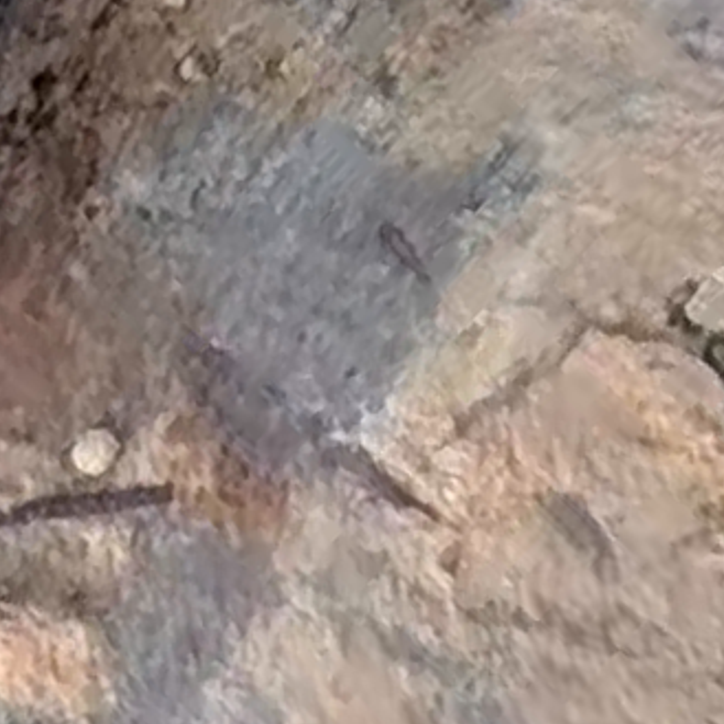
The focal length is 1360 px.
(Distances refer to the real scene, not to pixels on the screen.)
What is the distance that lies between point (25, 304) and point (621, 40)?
67.9cm

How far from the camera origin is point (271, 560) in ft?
4.355

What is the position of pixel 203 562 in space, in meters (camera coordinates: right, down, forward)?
(-0.154, 0.194, 1.325)

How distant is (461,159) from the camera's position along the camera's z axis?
143.7 cm

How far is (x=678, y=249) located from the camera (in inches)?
55.03

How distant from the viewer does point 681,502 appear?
1.327 metres

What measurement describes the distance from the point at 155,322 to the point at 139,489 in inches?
6.80

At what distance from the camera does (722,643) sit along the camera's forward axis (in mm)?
1302

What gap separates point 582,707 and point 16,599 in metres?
0.541

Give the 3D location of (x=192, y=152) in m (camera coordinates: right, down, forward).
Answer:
(-0.180, -0.223, 1.436)

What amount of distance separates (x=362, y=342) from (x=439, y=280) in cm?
10.3

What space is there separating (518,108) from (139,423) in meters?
0.516

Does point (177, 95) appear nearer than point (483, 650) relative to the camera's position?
No

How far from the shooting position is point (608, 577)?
1318 millimetres

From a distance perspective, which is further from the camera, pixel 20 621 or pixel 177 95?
pixel 177 95

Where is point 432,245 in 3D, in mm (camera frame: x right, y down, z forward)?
(72, -121, 1410)

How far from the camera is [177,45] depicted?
147.2 cm

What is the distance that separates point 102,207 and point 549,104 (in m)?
0.482

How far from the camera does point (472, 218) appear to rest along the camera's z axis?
4.658 ft

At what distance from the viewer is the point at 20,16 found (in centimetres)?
141.7
